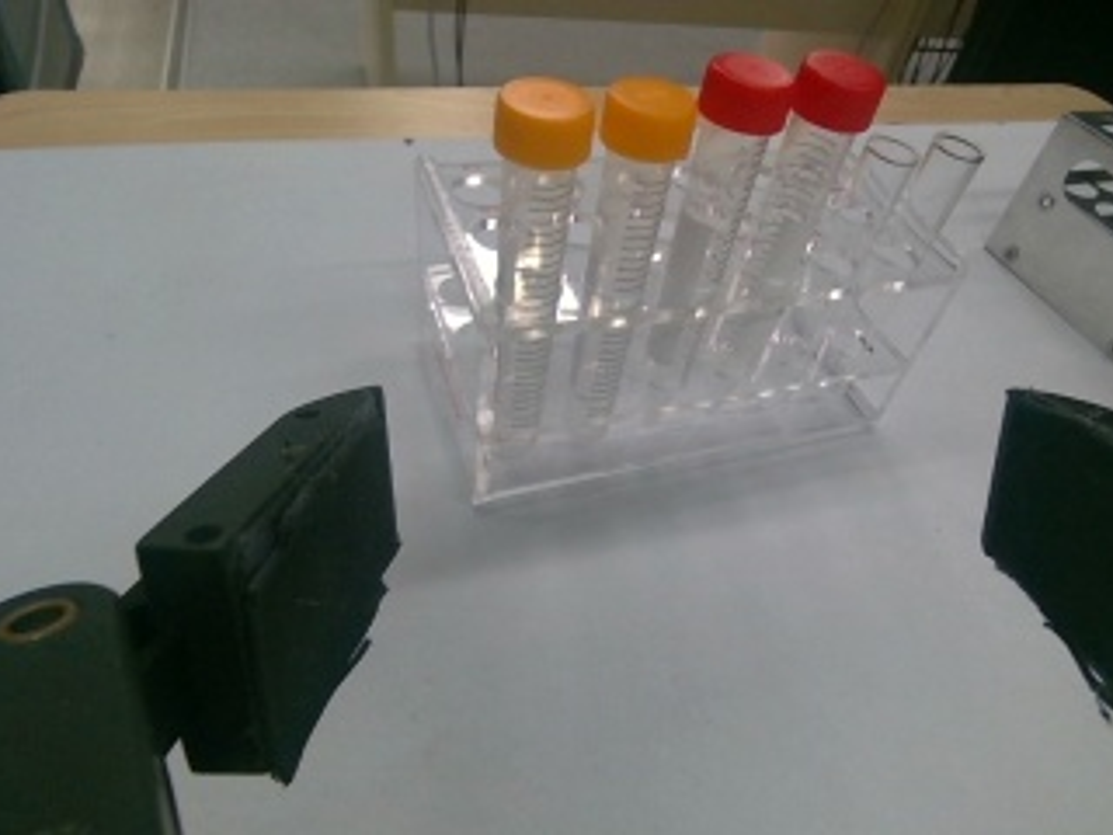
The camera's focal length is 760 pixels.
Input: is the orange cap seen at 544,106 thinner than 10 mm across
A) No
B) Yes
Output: A
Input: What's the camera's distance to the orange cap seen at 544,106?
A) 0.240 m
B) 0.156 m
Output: B
